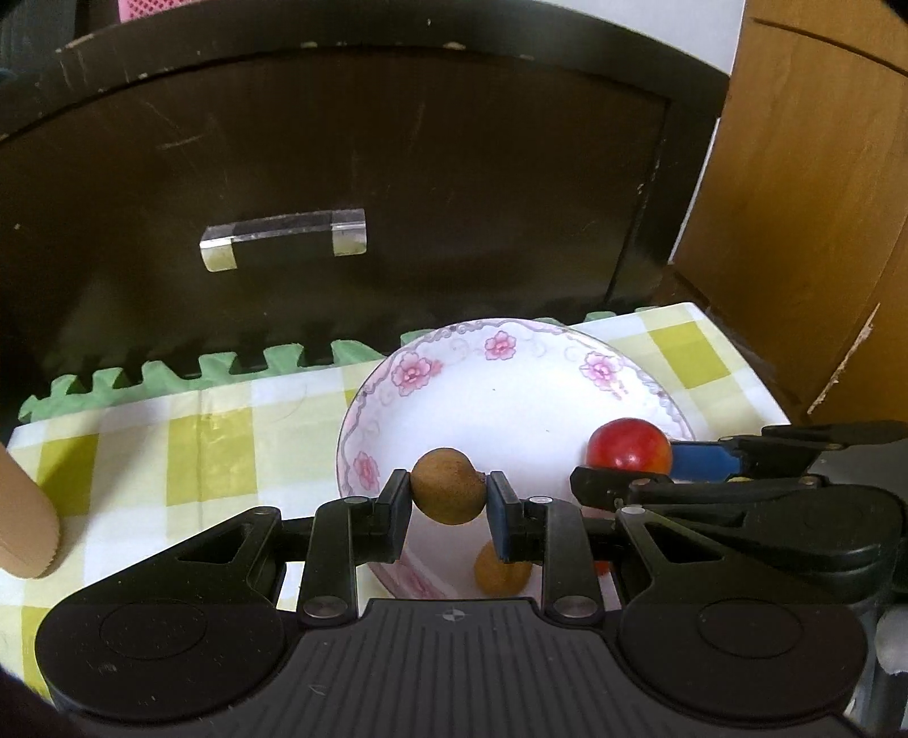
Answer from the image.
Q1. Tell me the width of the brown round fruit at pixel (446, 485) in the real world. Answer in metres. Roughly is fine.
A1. 0.03 m

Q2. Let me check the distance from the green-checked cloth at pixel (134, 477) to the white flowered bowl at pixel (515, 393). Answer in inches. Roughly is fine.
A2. 9 in

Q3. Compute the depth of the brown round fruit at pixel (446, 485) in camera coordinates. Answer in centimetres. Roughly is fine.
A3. 14 cm

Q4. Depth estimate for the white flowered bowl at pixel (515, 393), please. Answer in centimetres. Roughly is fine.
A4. 25 cm

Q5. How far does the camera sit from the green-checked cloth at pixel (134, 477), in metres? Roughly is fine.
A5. 0.19 m

